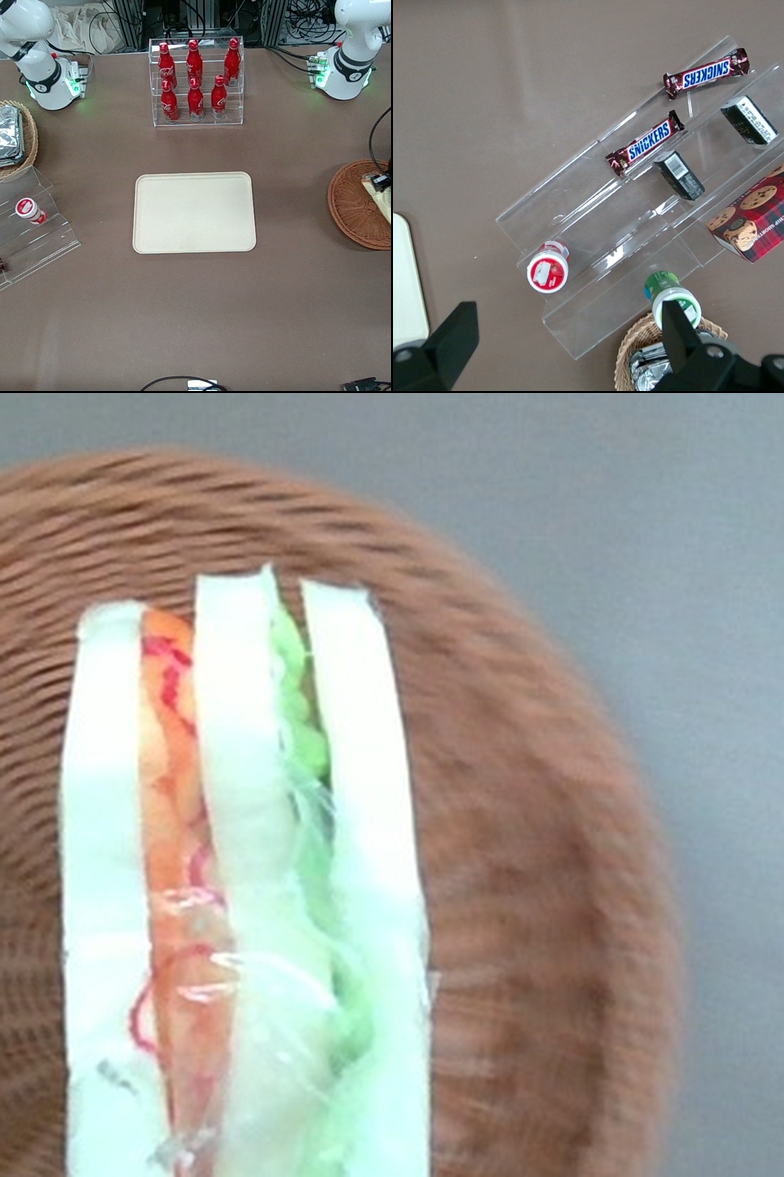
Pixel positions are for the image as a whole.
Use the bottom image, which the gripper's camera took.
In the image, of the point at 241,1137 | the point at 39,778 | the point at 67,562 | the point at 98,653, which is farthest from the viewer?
the point at 39,778

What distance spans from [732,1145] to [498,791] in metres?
0.143

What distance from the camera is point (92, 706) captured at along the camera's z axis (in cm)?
12.3

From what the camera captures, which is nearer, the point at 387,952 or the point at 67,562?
the point at 387,952

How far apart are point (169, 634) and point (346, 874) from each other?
3.7 cm

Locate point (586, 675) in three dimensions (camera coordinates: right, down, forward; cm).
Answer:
(6.0, -3.3, 33.7)

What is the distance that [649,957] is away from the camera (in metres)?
0.282

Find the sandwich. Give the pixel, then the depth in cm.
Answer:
(239, 1040), 10.9 cm

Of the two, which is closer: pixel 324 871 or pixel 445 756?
pixel 324 871

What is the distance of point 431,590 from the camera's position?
282 mm

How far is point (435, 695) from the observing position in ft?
1.007

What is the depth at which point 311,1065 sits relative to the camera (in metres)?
0.110

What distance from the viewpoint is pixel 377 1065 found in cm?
11.2

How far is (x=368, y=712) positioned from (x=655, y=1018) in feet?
0.611

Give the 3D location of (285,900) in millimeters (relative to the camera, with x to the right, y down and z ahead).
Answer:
(-12, 13, 115)

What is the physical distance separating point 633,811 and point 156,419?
0.618 ft

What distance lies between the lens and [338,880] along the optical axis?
0.118 m

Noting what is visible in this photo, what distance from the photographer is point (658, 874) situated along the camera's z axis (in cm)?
28.2
